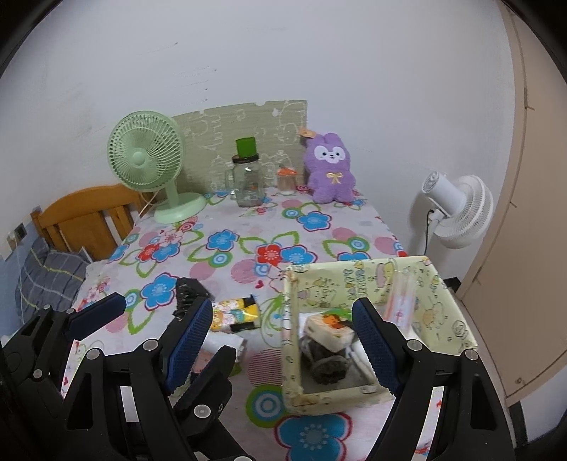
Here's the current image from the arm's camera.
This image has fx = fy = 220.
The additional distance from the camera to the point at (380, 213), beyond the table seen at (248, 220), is 25.0 centimeters.
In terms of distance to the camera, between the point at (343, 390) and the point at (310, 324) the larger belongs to the point at (310, 324).
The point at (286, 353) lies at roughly 16.6 centimeters from the camera.
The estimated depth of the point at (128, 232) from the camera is 73.6 centimeters.
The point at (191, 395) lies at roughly 7.0 centimeters from the camera.
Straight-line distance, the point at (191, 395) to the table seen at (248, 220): 48.6 centimeters.
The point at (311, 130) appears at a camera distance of 60.7 centimeters.
